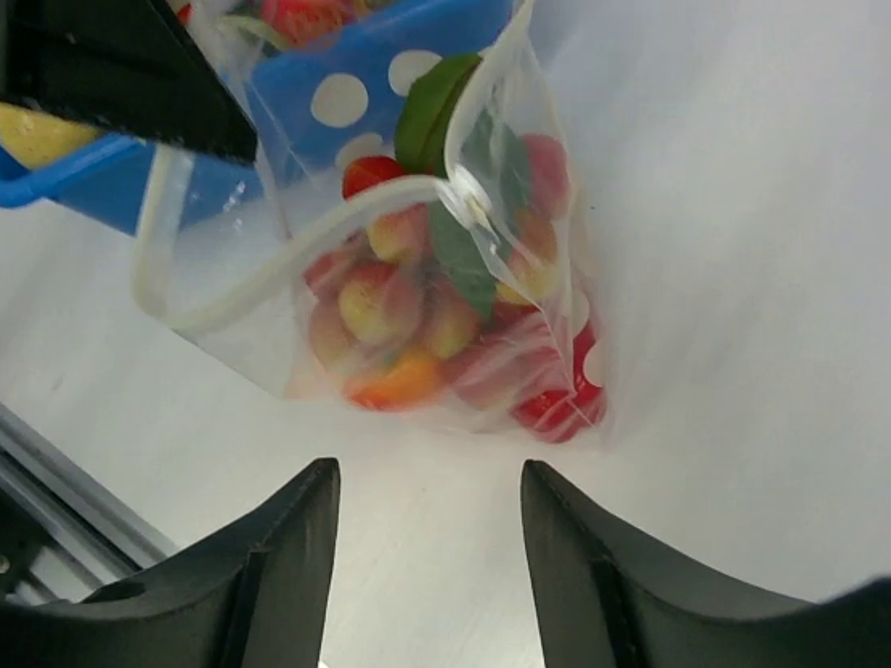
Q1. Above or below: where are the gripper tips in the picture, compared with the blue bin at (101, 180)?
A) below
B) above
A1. A

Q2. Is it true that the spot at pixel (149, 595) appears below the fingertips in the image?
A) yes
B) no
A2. A

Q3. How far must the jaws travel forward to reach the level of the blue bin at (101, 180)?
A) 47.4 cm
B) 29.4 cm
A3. B

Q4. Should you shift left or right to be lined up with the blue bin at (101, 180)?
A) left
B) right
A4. A

